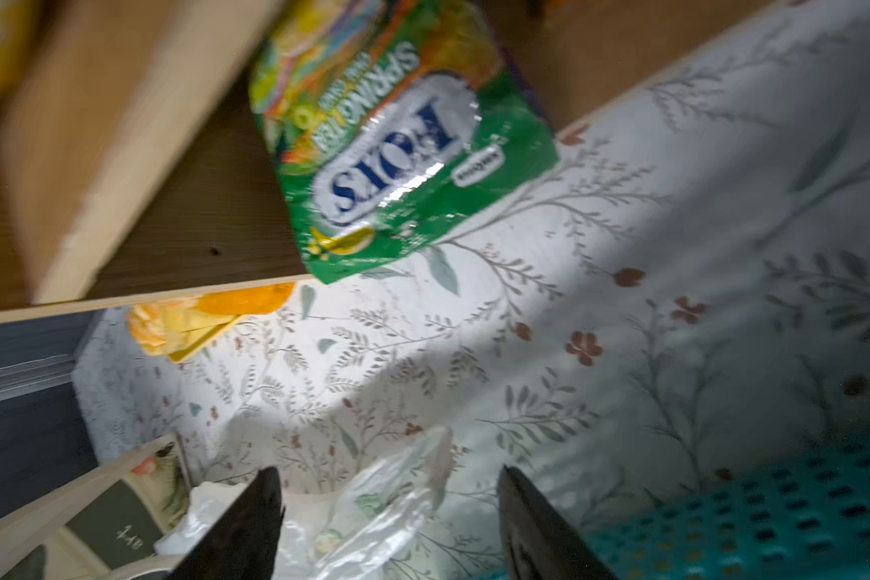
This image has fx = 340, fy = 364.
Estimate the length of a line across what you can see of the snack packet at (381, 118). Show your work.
Real span ≈ 12.5 cm
Opposite edges: (272, 155), (510, 75)
Apparent span = √((510 - 272)² + (155 - 75)²) = 251 px
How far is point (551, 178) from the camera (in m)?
0.177
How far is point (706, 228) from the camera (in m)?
0.146
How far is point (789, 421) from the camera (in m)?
0.140
